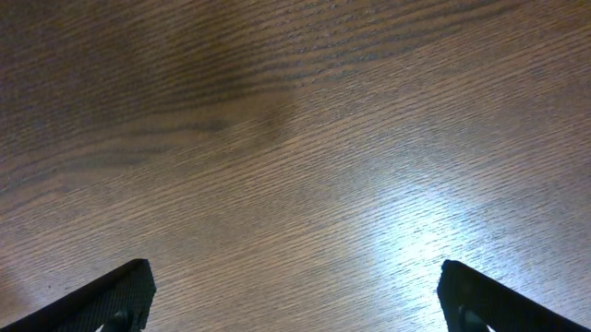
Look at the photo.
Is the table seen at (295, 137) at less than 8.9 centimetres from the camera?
No.
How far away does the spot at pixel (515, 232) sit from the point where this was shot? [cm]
18.5 centimetres, roughly.
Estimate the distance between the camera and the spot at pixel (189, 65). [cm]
Roughly 16.1 centimetres from the viewpoint.
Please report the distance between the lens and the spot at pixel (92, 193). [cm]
Roughly 17.3 centimetres.
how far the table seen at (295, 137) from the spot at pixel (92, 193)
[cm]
I get 12.2 centimetres.
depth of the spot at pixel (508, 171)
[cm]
The spot at pixel (508, 171) sits about 17.7 centimetres away.
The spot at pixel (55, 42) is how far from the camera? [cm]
It's 15.6 centimetres away.
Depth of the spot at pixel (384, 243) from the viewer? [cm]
18.4 centimetres from the camera.
